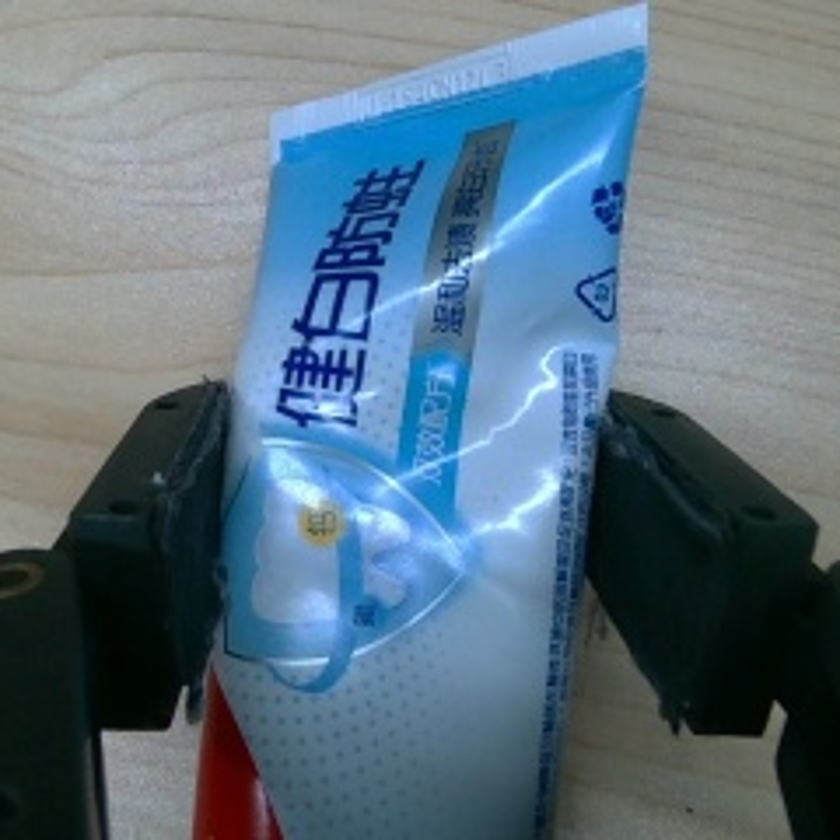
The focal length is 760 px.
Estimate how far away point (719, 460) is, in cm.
7.7
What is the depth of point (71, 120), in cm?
12.8
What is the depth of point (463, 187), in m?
0.091
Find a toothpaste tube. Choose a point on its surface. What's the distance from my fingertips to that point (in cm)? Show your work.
Where the fingertips would meet: at (405, 464), depth ≈ 11.2 cm
Toothpaste tube: at (425, 358), depth ≈ 8.6 cm
Ahead = object depth − fingertip depth = 8.6 − 11.2 = -2.6 cm
Right of the fingertips ≈ 0.0 cm
Down from the fingertips ≈ -1.3 cm
Straight-line distance = √(ahead² + right² + down²) = √((-2.6)² + 0.0² + (-1.3)²) = 2.9 cm
